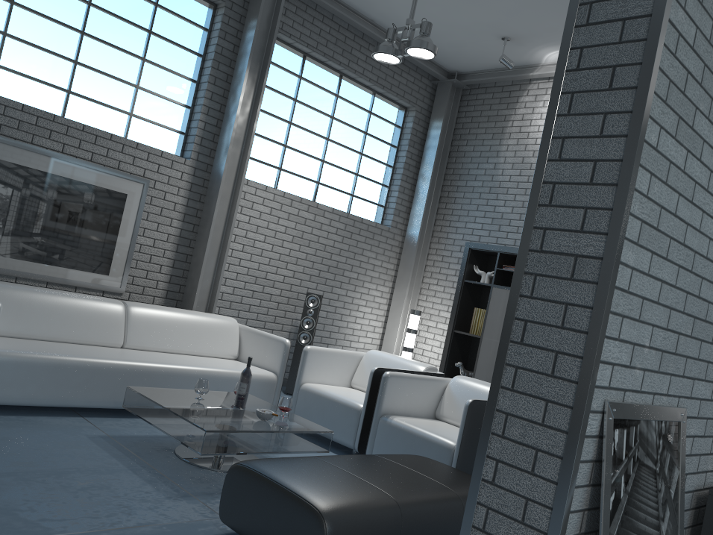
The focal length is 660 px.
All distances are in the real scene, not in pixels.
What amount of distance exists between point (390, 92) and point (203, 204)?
279 cm

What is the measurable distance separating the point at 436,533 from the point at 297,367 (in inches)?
153

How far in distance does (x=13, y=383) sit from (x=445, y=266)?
5.16 meters

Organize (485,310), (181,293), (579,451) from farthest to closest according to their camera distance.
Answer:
(485,310) → (181,293) → (579,451)

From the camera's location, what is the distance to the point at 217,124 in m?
6.15

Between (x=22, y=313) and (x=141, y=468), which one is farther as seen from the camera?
(x=22, y=313)

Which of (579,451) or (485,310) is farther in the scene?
(485,310)

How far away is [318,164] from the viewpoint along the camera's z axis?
24.0 feet

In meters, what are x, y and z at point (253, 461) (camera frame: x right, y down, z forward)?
(-0.44, 0.83, 2.83)

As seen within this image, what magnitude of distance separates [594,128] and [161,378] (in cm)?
346

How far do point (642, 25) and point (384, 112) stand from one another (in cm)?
614

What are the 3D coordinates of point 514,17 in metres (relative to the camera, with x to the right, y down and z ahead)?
(1.49, -2.36, 6.28)

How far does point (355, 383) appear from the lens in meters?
5.44

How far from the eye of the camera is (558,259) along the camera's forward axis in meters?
1.98

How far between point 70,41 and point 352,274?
3743mm

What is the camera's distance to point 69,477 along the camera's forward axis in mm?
3100

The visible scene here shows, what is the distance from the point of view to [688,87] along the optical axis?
82.1 inches

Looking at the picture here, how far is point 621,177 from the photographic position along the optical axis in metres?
1.89

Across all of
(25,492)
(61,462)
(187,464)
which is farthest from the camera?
(187,464)

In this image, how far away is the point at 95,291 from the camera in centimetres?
553

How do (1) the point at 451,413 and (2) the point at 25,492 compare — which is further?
(1) the point at 451,413

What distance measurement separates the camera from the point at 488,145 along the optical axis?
25.6ft

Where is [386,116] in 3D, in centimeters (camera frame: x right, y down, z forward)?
(36, -182, 798)
